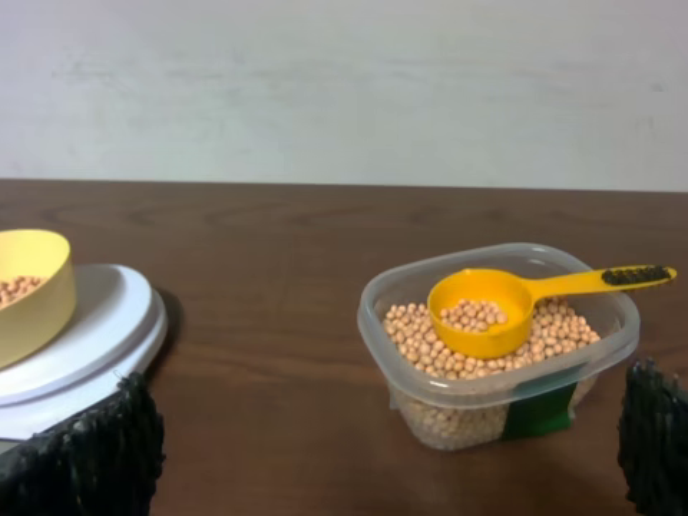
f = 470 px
Work out which of the spot at [263, 134] and the spot at [168, 472] is closer to the camera. -> spot at [168, 472]
Work out which of the spot at [657, 232] and the spot at [416, 106] is closer to the camera. -> spot at [657, 232]
Work out which of the spot at [201, 254] and the spot at [465, 393] is closer to the camera. -> spot at [465, 393]
depth of the spot at [6, 422]
Use centimetres. A rough figure will do. Just the number. -> 29
Please determine how far apart the spot at [168, 472] and the spot at [263, 134] are. Use centimetres. A rough figure will do. Just the number. -> 43
How far does the spot at [416, 106] sit from the spot at [201, 254] (centimetres)? A rough figure will do. Just the number. -> 30
I want to know how far the spot at [465, 393] is from the spot at [6, 422]. Use centimetres. A rough figure will do. Just the number. -> 27
